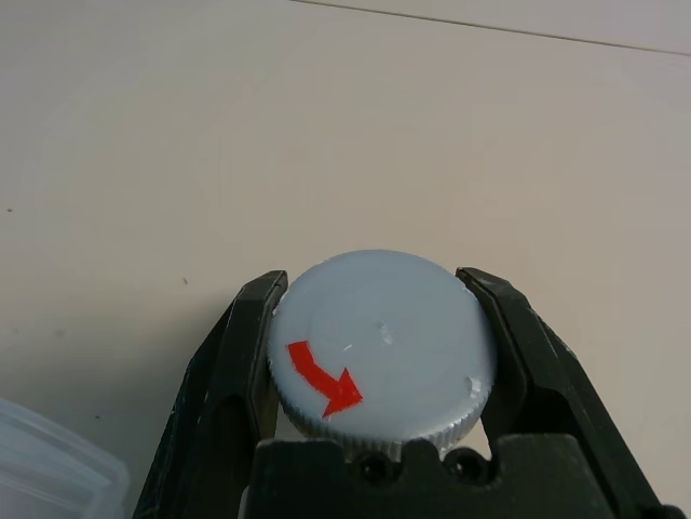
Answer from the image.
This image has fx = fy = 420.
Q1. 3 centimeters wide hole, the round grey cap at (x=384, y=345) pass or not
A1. nope

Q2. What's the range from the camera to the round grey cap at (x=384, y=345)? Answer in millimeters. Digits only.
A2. 91

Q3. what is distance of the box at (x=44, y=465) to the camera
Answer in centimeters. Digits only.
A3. 11.9

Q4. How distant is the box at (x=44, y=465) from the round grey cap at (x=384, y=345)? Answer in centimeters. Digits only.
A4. 10.5

